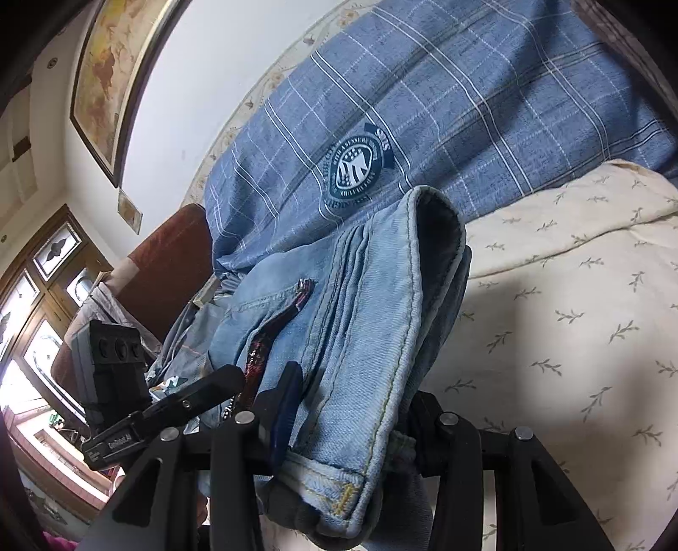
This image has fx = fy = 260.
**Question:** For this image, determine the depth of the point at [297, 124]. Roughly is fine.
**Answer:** It's roughly 42 centimetres from the lens.

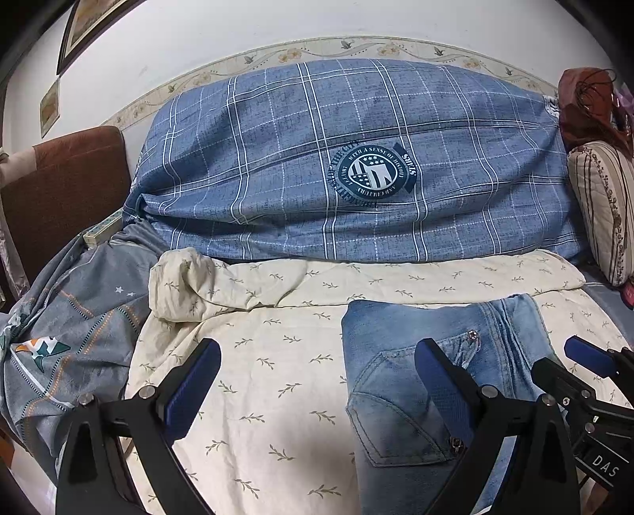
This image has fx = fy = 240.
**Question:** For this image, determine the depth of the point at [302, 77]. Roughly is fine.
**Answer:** It's roughly 37 centimetres from the lens.

